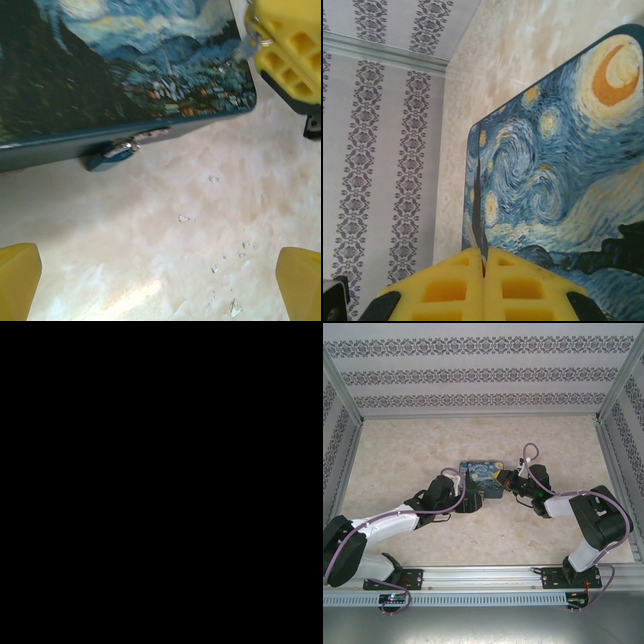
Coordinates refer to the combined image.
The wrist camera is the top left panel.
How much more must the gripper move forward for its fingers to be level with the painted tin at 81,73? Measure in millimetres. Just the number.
40

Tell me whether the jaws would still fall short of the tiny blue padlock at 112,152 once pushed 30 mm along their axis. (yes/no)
yes

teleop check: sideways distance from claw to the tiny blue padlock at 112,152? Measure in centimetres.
left: 2.6

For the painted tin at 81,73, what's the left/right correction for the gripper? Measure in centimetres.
left: 3.1

